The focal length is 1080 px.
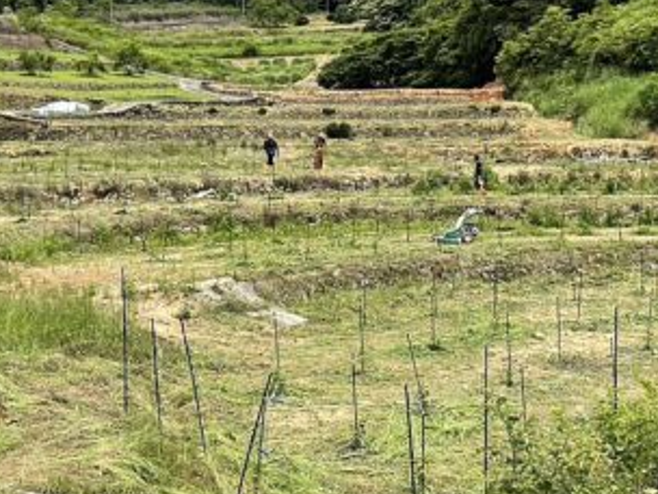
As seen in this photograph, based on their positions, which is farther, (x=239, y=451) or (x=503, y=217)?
(x=503, y=217)

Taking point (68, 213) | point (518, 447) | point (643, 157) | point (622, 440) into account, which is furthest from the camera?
point (643, 157)

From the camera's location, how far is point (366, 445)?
920cm

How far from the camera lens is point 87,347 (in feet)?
34.7

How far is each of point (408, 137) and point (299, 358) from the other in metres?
23.3

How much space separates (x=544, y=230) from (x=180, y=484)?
13.8 meters

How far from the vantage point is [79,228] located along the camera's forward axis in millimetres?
18613

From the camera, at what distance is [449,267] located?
1686 cm

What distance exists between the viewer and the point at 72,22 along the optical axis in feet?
236

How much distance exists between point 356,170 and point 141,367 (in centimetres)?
1609

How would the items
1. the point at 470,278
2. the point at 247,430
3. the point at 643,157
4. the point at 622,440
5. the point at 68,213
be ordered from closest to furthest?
1. the point at 622,440
2. the point at 247,430
3. the point at 470,278
4. the point at 68,213
5. the point at 643,157

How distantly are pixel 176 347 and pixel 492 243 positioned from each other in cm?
815

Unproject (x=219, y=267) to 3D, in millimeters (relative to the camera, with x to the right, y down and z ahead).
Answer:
(-1634, 303, 16214)

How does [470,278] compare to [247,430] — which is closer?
[247,430]

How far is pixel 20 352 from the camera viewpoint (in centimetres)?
999

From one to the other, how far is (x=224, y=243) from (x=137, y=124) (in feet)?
51.5

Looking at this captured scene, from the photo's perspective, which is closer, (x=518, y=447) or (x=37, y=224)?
(x=518, y=447)

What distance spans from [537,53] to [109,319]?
39.0 meters

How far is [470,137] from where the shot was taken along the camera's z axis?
114ft

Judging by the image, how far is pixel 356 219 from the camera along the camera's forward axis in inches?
825

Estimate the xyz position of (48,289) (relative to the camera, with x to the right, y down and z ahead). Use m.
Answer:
(-3.33, 0.50, 12.94)

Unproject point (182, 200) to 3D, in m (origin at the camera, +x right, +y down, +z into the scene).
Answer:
(-2.98, -0.96, 22.11)

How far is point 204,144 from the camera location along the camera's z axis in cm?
3147
